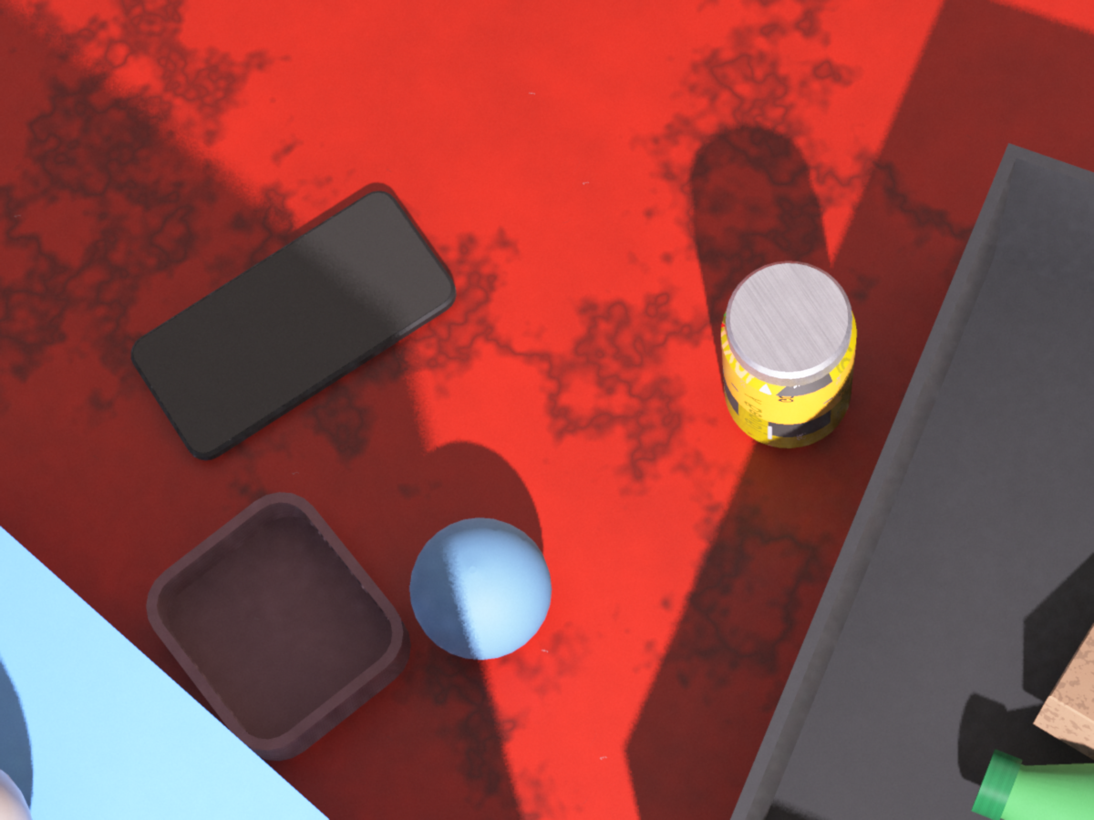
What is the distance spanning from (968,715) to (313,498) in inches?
13.18

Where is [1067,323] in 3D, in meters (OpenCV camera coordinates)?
(0.256, -0.042, 1.181)

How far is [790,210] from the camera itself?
3.994ft

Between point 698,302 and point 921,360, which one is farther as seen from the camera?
point 698,302

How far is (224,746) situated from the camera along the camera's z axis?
818 mm

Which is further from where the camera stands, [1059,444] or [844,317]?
[1059,444]

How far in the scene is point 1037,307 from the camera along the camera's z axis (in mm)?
1186

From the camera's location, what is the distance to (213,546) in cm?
115.9

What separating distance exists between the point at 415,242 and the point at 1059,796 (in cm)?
42.1

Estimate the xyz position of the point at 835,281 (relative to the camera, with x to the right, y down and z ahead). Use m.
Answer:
(0.132, -0.058, 1.095)

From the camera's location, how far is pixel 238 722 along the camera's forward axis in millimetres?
1129

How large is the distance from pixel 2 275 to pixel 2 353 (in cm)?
4.4

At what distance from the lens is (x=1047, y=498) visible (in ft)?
3.783

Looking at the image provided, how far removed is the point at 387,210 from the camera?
122.8 centimetres

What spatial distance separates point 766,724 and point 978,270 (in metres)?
0.236

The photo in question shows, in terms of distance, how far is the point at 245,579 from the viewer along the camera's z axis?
1175 millimetres

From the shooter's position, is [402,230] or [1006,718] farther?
[402,230]
